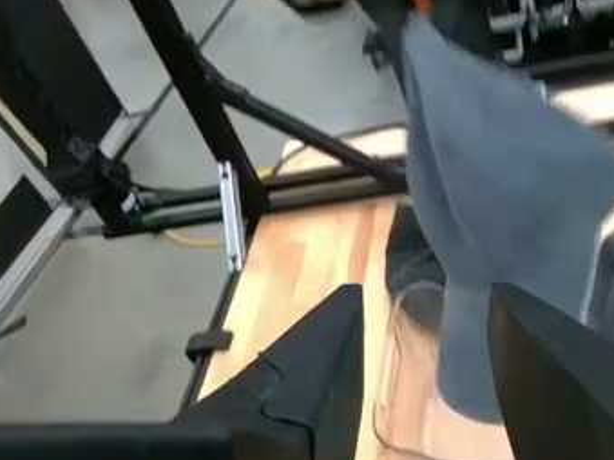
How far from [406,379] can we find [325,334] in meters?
0.56

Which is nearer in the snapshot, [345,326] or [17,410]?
[345,326]

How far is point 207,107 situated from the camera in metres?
0.80

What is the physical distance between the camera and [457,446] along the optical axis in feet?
1.77

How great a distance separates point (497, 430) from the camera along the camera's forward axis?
536mm

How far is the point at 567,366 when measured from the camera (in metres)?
0.07

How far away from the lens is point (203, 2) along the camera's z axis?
15.684 feet

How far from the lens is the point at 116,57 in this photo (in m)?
4.25

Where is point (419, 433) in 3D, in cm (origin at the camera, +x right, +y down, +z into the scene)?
(11.0, 19.7, 56.4)

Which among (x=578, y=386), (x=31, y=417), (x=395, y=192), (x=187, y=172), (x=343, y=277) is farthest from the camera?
(x=187, y=172)

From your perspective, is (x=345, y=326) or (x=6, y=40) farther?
(x=6, y=40)

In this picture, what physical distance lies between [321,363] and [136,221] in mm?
972

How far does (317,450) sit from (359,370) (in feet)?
0.10

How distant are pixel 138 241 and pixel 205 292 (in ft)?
1.96

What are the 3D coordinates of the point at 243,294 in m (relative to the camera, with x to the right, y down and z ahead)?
(-0.083, 0.087, 0.809)

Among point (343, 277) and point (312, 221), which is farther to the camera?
point (312, 221)

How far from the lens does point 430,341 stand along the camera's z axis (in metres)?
0.64

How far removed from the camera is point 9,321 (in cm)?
255.6

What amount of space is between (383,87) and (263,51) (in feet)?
3.90

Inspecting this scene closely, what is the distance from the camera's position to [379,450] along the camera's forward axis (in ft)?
1.86

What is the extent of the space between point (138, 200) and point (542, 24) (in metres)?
1.97

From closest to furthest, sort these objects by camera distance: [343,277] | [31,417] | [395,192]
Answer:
[343,277]
[395,192]
[31,417]

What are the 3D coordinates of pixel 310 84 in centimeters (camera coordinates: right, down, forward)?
(2.6, -80.4, 320.2)
